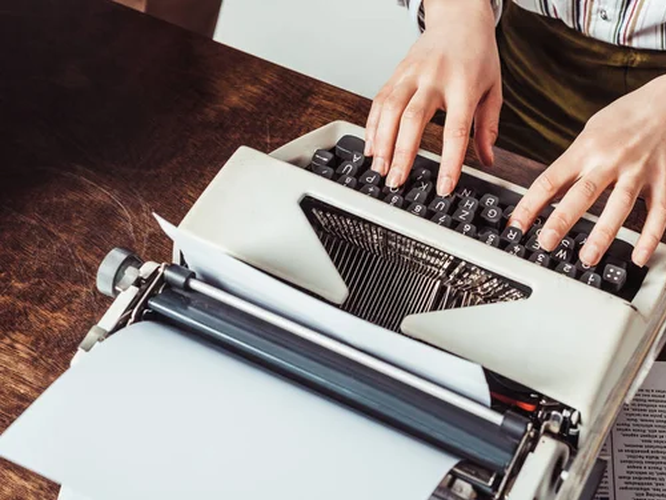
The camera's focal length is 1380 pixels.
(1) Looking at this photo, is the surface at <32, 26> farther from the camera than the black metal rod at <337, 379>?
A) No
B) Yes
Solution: B
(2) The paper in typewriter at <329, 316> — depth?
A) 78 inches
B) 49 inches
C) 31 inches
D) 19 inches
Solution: C
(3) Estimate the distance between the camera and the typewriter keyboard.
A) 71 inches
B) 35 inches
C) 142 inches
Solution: B
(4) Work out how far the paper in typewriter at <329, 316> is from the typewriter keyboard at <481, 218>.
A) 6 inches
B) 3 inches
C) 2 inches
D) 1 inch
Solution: A
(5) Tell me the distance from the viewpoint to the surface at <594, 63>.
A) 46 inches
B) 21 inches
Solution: A
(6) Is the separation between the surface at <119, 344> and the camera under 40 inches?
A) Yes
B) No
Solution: A
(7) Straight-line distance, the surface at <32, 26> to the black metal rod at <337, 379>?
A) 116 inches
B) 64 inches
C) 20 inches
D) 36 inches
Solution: C
